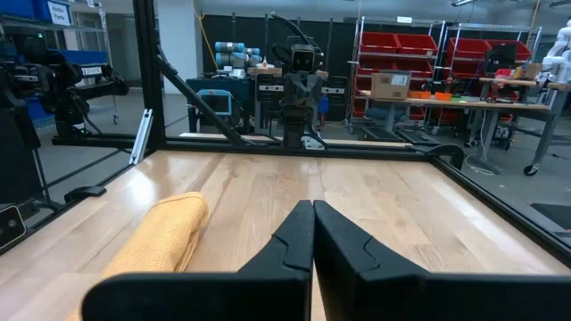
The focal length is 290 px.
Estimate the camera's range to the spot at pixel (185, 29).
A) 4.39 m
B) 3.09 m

A)

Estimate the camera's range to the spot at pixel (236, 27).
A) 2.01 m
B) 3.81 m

B)

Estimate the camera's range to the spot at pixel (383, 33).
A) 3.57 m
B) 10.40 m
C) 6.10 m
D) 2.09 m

A)

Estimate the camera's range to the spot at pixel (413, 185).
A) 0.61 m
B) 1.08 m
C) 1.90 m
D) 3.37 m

A)

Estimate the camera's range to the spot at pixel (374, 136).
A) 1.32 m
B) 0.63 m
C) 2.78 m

C)

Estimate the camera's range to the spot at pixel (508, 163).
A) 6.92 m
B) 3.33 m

B)

